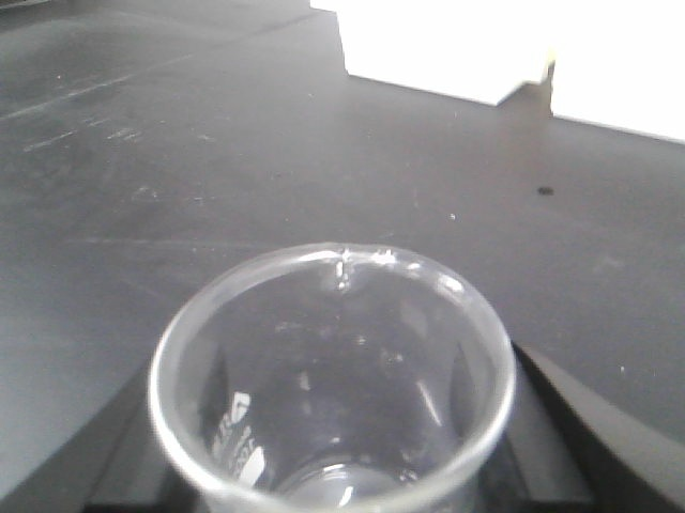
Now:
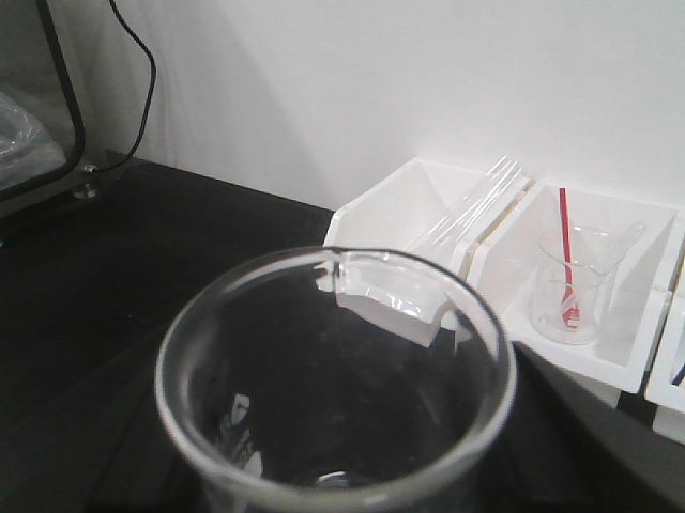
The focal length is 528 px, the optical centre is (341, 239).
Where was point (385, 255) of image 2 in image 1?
moved
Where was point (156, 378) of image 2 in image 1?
on the gripper
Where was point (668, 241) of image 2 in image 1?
out of view
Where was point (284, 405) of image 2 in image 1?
moved
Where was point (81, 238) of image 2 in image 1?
[32, 25]
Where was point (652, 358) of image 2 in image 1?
out of view
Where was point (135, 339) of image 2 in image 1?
[63, 98]
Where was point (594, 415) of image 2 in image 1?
on the gripper
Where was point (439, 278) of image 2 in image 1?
moved
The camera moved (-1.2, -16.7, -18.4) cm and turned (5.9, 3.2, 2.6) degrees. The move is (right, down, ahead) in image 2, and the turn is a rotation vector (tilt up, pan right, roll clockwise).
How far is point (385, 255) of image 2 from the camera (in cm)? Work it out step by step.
Same point in image 1: it moved, so can't triangulate
Depth by eye ≈ 11.5 cm
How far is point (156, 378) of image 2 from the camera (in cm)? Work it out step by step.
Same point in image 1: it moves with the camera, so can't triangulate
Depth by eye ≈ 9.2 cm
